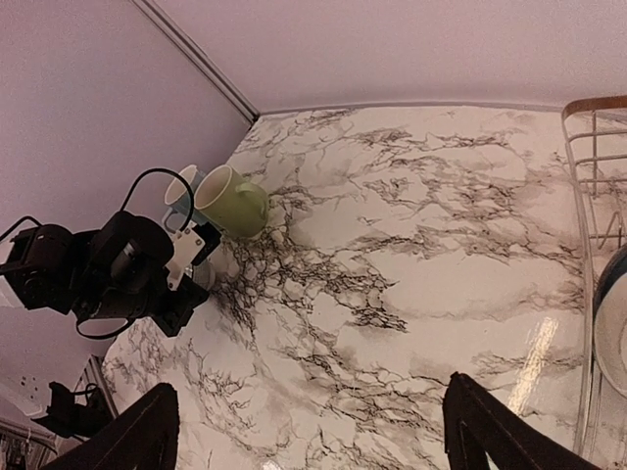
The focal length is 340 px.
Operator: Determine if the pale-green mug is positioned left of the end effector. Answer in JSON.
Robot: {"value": true}
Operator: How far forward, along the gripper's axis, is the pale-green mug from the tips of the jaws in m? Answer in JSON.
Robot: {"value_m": 0.384}
